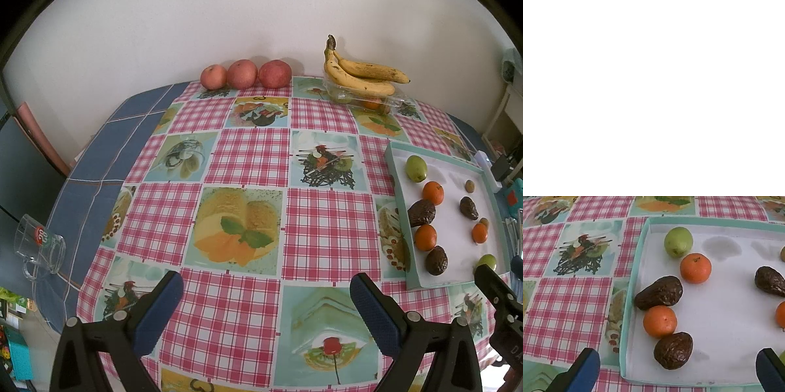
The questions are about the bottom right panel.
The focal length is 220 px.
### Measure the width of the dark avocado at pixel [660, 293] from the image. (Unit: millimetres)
28 mm

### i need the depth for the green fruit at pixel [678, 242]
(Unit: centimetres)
27.3 cm

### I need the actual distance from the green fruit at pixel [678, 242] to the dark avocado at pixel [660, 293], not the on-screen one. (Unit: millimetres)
78 mm

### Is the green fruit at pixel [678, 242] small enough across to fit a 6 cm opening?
yes

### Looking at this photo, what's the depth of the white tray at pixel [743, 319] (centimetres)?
25.0 cm

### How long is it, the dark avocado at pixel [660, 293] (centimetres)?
5.5 cm

